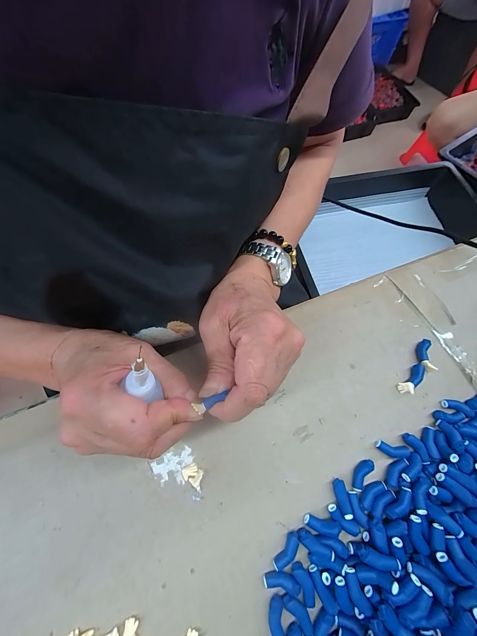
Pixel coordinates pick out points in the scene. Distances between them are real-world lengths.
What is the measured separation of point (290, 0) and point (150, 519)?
0.326 meters

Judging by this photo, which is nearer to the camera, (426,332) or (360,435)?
(360,435)

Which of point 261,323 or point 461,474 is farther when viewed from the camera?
point 461,474

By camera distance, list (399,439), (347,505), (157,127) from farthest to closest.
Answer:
(399,439), (347,505), (157,127)

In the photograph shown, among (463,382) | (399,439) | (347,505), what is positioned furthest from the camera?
(463,382)

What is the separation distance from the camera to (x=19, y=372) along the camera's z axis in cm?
21.1

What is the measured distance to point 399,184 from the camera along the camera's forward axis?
721 mm

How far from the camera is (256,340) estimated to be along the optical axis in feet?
0.539

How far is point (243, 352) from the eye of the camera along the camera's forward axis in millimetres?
164

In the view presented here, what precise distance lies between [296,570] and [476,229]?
0.709 metres

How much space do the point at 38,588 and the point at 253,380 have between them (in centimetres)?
19.5

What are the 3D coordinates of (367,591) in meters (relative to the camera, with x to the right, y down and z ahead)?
(0.082, 0.174, 0.168)

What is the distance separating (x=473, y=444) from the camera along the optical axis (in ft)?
0.670

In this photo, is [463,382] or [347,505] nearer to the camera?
[347,505]

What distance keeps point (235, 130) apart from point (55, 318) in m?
0.169

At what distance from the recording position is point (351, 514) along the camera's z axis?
0.188m

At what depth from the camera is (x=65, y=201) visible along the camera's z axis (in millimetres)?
137

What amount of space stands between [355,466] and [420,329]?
144mm

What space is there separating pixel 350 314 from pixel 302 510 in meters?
0.175

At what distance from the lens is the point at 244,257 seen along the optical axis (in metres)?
0.233

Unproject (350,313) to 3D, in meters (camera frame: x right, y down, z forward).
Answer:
(0.114, -0.005, 0.267)

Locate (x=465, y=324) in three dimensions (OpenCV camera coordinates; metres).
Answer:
(0.222, 0.007, 0.258)

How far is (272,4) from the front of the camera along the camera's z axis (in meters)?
0.134
